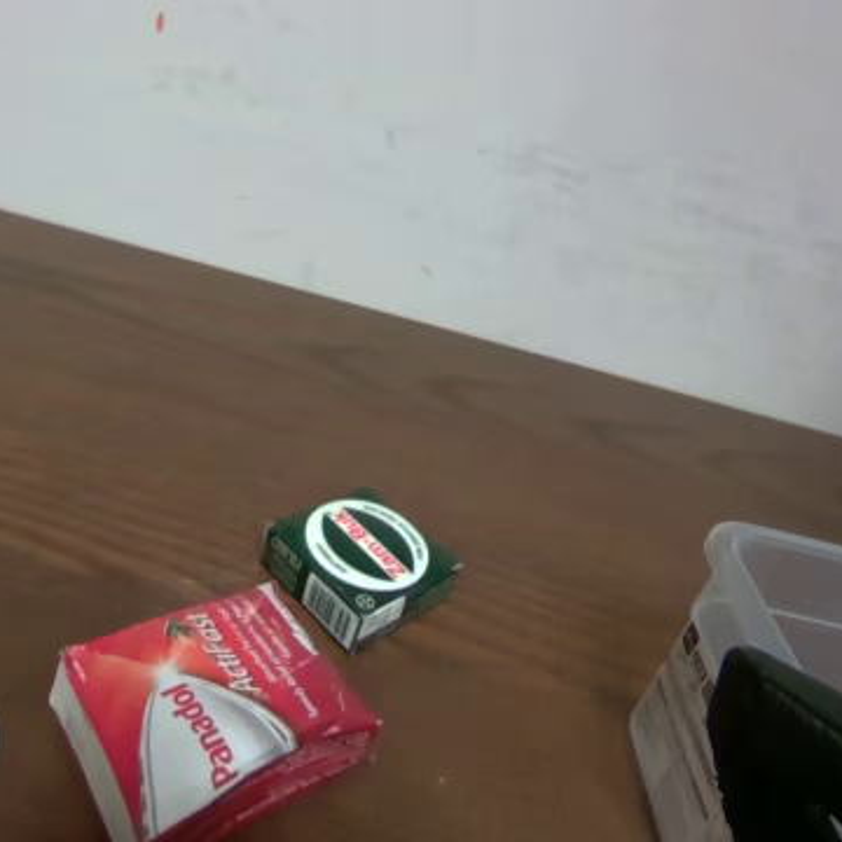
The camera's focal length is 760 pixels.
Which way should the end effector shift to line up with the red box at (216,716), left or right? Use a full sentence.

Relative to the end effector, the red box at (216,716) falls on the left.

How far away is the green box at (356,562) from the hand's fingertips in cm? Use a full sentence.

The Euclidean distance from the gripper fingertips to the green box at (356,562) is 22.9 cm.

up or down, tool frame, gripper line to the red box at (216,716), how far
Measure in cm. Use a full sentence.

From the hand camera's perspective, the red box at (216,716) is offset from the gripper centerline by 11.1 cm down.

What's the along-axis gap between the gripper tips and the red box at (216,716) in cm? Use a full sentence.

The axial distance from the jaws to the red box at (216,716) is 9.8 cm.

